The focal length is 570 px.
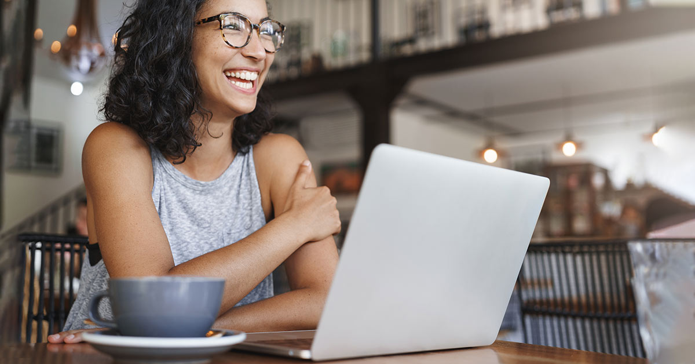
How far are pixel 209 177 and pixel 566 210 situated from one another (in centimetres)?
760

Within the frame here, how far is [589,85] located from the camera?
20.8 ft

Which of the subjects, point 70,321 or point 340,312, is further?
point 70,321

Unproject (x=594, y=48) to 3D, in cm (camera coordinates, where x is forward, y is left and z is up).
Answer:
(498, -216, 117)

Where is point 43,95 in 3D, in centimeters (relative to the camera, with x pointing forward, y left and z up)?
(294, 157, 45)

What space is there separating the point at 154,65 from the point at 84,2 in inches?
87.3

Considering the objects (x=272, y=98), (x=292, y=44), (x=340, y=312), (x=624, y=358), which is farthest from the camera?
(x=292, y=44)

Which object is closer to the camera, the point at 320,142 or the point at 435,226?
the point at 435,226

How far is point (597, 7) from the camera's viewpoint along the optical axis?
7.03 meters

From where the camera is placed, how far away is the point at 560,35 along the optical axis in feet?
16.7

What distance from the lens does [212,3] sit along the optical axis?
1047mm

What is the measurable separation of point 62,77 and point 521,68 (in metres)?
4.33

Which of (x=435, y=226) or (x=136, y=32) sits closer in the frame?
(x=435, y=226)

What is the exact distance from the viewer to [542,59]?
543cm

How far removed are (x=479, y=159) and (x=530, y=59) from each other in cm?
213

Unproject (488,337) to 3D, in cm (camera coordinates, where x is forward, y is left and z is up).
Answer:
(69, -17, -19)

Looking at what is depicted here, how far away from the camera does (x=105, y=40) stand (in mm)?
2834

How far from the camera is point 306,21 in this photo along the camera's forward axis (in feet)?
25.0

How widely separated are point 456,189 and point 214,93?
63 cm

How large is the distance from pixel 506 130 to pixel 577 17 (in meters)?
3.19

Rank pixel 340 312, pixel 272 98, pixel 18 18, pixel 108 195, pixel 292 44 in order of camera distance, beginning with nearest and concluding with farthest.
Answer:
pixel 340 312 → pixel 108 195 → pixel 272 98 → pixel 18 18 → pixel 292 44

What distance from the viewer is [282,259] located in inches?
33.2

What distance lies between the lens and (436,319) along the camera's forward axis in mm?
599
